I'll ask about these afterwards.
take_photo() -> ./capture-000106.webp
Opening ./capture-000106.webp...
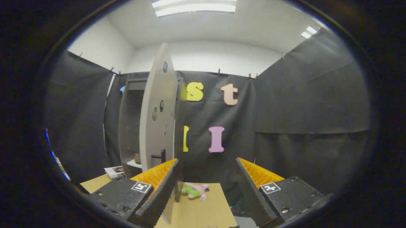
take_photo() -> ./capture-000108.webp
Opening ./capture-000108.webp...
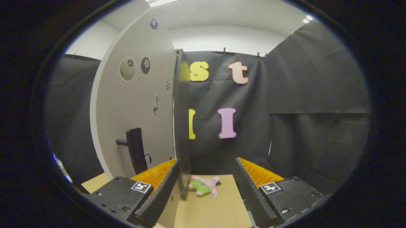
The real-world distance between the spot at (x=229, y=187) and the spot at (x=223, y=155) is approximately 0.39 m.
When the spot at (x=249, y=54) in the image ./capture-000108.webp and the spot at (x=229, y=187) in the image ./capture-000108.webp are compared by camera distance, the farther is the spot at (x=249, y=54) in the image ./capture-000108.webp.
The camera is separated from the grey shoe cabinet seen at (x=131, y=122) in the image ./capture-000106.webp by 0.68 m.
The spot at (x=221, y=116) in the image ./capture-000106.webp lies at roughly 1.17 m from the camera.
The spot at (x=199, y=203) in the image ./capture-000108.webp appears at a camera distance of 0.45 m.
